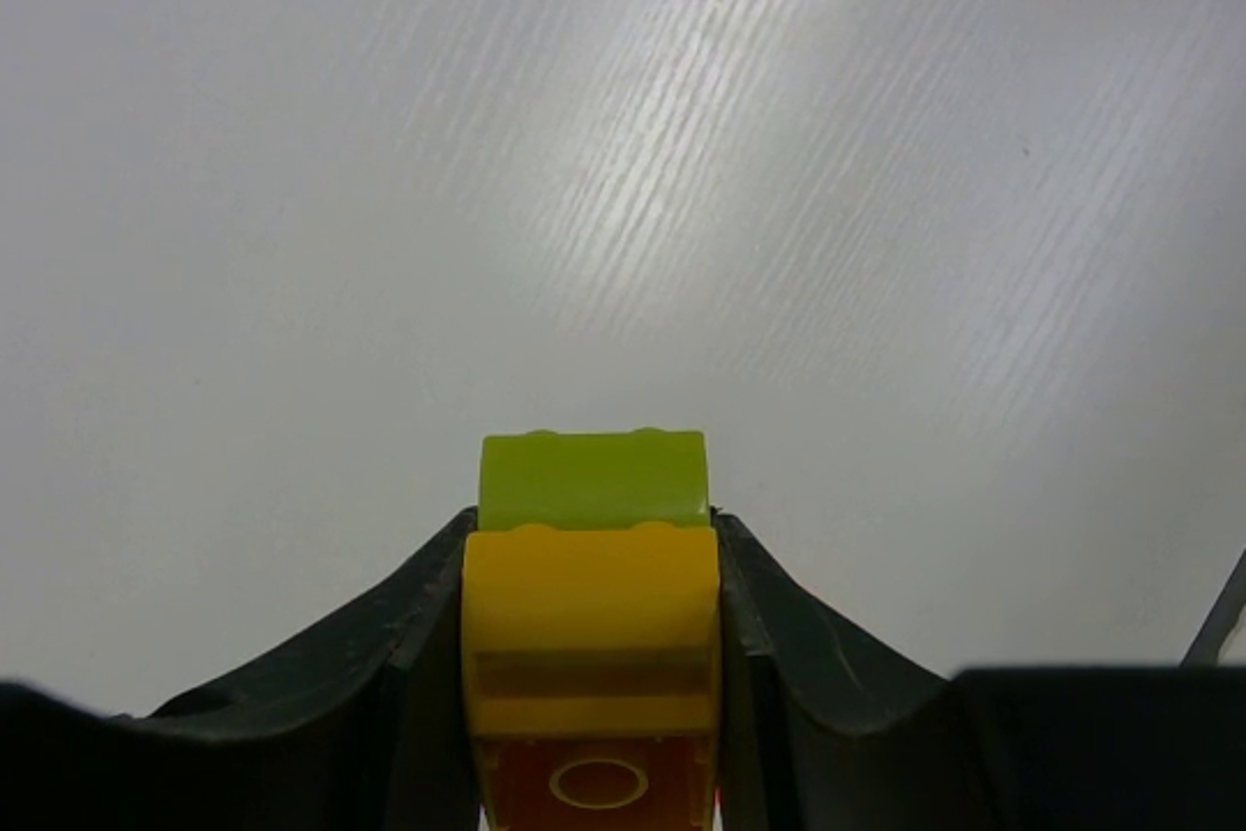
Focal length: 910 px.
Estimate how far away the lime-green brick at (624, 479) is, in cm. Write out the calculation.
Real span: about 3.1 cm
Endpoints: (480, 483), (706, 478)
Apparent span = sqrt((706 - 480)^2 + (483 - 478)^2) = 226 px
Distance from the camera = focal length * real span / apparent span = 910 * 3.1 / 226 = 12.5 cm
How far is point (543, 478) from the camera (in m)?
0.124
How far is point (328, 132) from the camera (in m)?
0.269
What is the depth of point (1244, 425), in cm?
28.4
